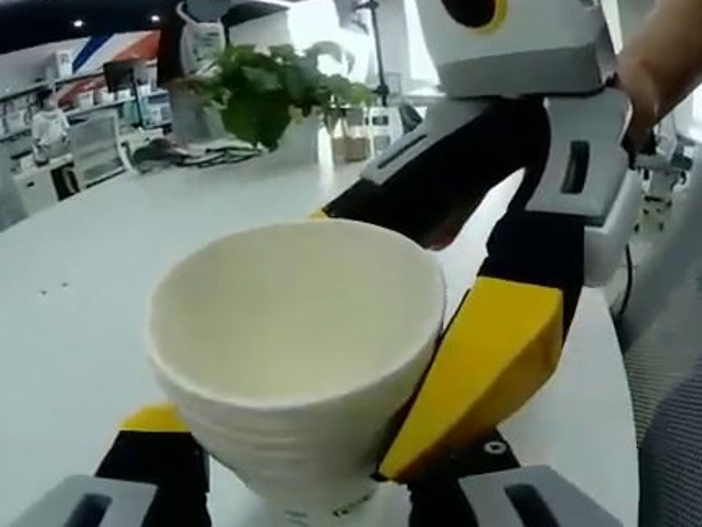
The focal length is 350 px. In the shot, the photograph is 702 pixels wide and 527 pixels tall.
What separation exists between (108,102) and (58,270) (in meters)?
4.854

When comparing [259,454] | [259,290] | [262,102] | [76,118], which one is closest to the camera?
[259,454]

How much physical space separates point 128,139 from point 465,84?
3.233 m

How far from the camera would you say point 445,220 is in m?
0.145

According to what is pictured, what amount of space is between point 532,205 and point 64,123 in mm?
4370

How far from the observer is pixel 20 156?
111.94 inches

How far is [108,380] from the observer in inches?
8.48

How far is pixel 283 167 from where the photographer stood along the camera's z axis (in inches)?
29.40

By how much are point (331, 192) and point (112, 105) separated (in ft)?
15.610

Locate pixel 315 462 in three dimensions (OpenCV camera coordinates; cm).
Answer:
(-0.7, 4.8, 7.3)

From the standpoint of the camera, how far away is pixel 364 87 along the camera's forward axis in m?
0.724

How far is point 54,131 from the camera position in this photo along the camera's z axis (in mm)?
2494

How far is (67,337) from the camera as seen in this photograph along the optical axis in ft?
0.831

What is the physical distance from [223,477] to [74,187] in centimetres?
302.8

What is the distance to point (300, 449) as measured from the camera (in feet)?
0.221

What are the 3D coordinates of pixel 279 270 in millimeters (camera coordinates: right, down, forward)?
(-21, 2, 101)

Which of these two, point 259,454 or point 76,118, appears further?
point 76,118

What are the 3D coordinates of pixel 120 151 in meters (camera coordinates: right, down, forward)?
(-1.887, -0.913, 2.285)

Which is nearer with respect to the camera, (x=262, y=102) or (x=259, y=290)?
(x=259, y=290)

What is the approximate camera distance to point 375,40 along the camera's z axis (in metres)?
1.955

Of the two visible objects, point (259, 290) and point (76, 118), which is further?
point (76, 118)

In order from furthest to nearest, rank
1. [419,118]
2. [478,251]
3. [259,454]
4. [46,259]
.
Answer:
[419,118]
[46,259]
[478,251]
[259,454]
